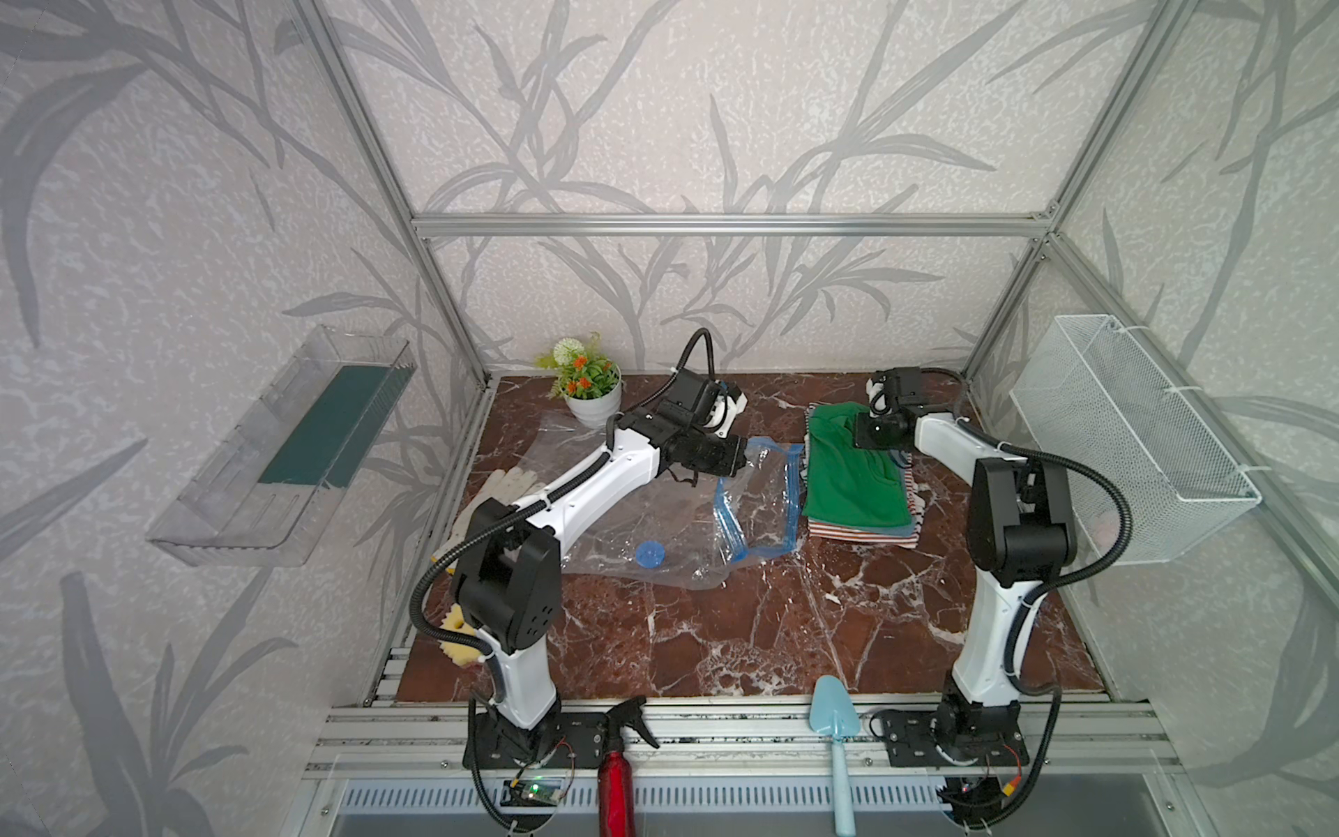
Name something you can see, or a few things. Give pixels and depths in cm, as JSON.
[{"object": "white pot with plant", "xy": [590, 385], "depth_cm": 101.2}, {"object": "aluminium cage frame", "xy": [1105, 748], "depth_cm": 75.3}]
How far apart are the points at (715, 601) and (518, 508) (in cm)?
48.8
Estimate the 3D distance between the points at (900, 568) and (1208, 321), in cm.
57.0
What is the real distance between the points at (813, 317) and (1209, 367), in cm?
65.8
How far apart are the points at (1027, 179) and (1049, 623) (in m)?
0.78
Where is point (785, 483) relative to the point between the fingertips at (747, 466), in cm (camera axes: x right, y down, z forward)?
8.0, 4.1, 10.3
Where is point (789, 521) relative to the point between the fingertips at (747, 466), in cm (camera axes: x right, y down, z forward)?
8.5, 11.0, 9.4
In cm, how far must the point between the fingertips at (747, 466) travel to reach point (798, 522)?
17.0
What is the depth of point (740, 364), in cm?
125.8
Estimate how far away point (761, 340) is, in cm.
120.6
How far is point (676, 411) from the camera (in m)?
0.69
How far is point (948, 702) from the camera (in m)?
0.68
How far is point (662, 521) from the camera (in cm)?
99.0
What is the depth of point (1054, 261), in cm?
96.4
